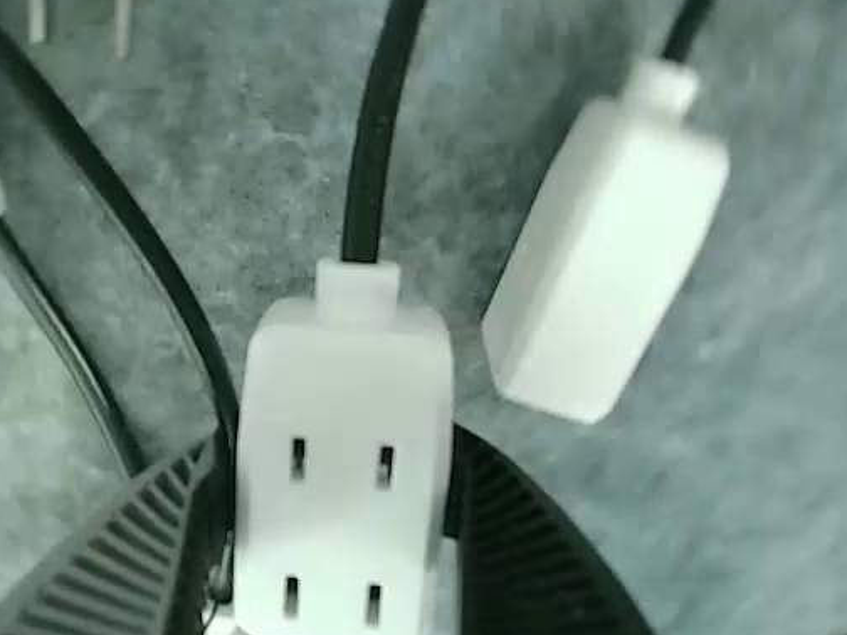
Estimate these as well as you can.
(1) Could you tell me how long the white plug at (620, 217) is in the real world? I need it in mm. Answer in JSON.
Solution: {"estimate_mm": 57}
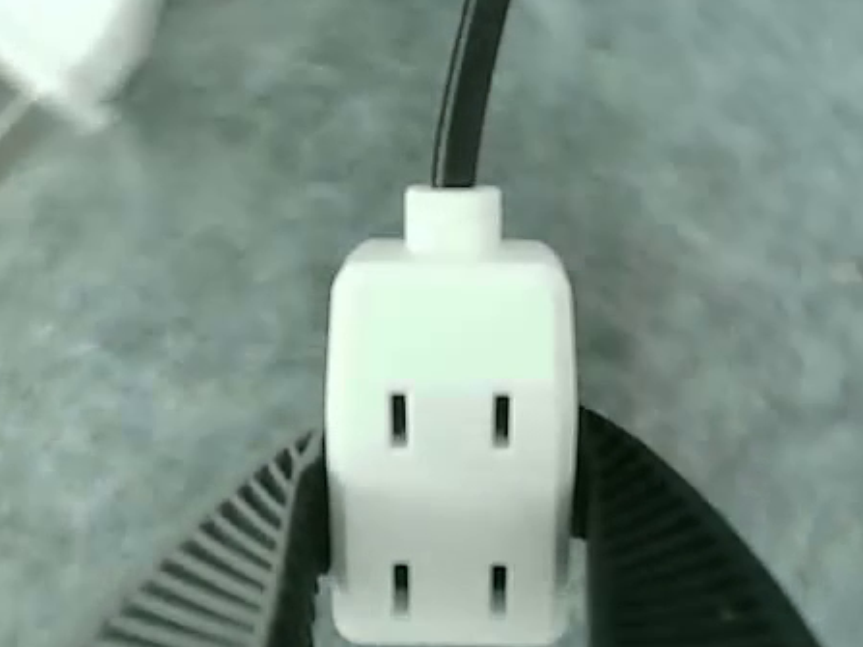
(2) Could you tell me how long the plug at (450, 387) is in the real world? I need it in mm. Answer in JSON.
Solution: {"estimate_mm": 55}
